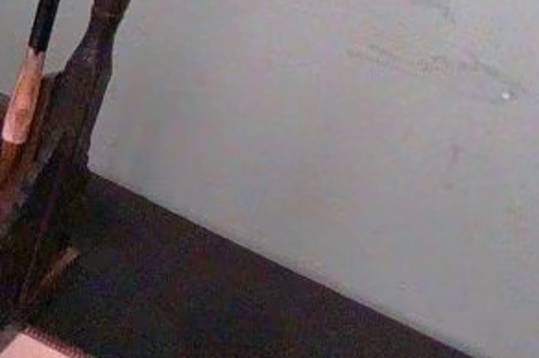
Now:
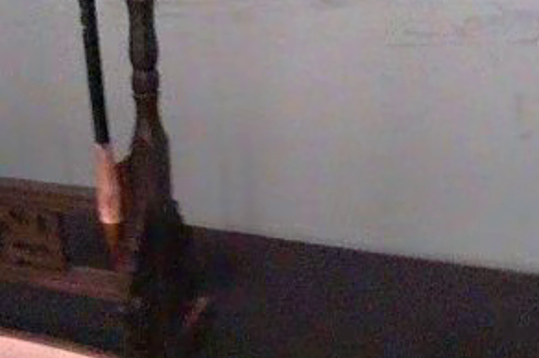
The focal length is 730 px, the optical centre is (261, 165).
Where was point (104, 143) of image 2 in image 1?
[39, 49]
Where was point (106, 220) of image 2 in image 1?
[7, 137]
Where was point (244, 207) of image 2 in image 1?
[136, 162]
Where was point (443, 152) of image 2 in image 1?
[363, 177]
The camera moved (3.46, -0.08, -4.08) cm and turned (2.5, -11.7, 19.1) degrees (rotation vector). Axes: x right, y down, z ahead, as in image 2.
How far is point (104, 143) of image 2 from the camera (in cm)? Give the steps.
Match in image 1: (39, 49)
Lens distortion: small
Corrected for the turn = (39, 49) rotated by (-2.5, 11.7, -19.1) degrees = (173, 136)
Shift in x = 173 − 104 = 69 px
Pixels from centre = 173 − 261 = -88 px
Depth = (focal length × move right − pixels from centre × move ahead) ÷ shift = (730 × 3.46 − (-88) × (-4.08)) ÷ 69 = (2525.8 − 359.04) ÷ 69 = 2166.76 ÷ 69 = 31.4 cm
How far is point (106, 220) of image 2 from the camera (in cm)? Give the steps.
Match in image 1: (7, 137)
Lens distortion: small
Corrected for the turn = (7, 137) rotated by (-2.5, 11.7, -19.1) degrees = (172, 226)
Shift in x = 172 − 106 = 66 px
Pixels from centre = 172 − 261 = -89 px
Depth = (focal length × move right − pixels from centre × move ahead) ÷ shift = (730 × 3.46 − (-89) × (-4.08)) ÷ 66 = (2525.8 − 363.12) ÷ 66 = 2162.68 ÷ 66 = 32.8 cm
